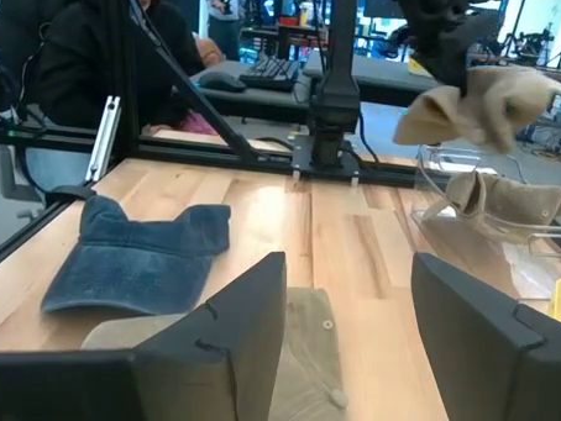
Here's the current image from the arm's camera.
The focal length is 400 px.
The Euclidean distance from the gripper fingertips to the stitched brim located at [136, 279] is 33 cm.
